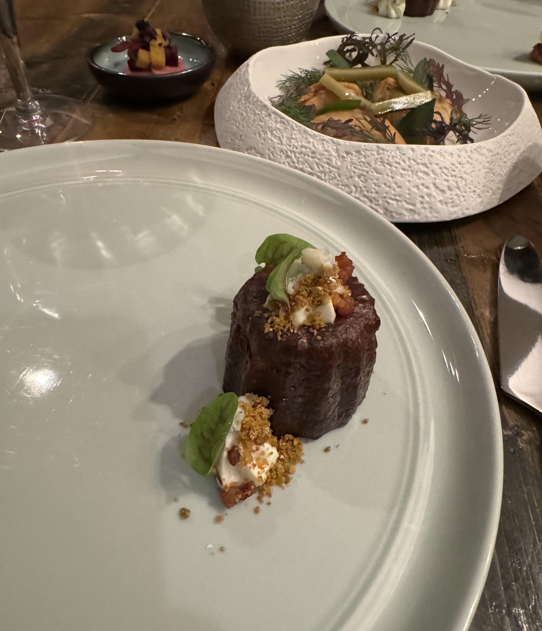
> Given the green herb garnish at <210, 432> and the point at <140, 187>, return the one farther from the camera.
the point at <140, 187>
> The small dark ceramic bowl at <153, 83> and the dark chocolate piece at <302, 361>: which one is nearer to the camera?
the dark chocolate piece
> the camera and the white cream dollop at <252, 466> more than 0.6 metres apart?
no
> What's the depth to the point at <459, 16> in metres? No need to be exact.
around 0.53 metres
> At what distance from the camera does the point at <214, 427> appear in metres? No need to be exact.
around 0.23 metres
